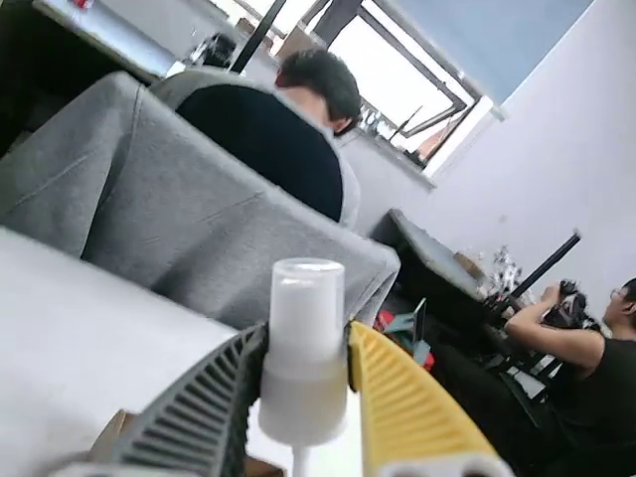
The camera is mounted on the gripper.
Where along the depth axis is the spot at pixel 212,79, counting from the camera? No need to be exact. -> 0.69 m.
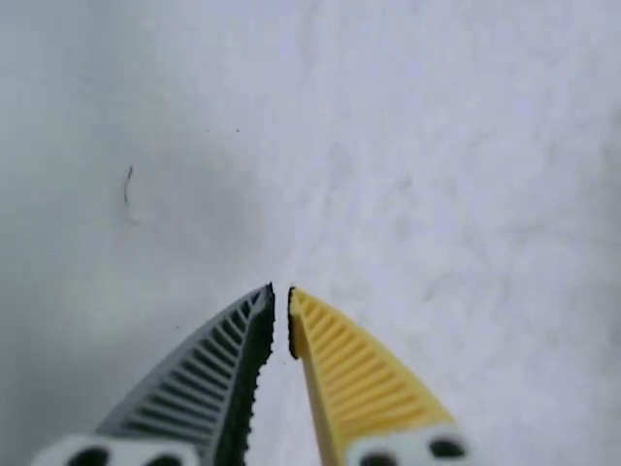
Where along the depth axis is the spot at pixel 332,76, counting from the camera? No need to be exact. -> 0.16 m.
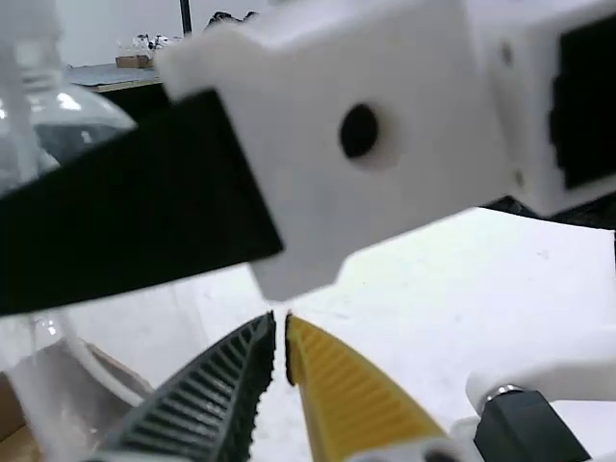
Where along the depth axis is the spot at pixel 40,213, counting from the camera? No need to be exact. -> 0.07 m.
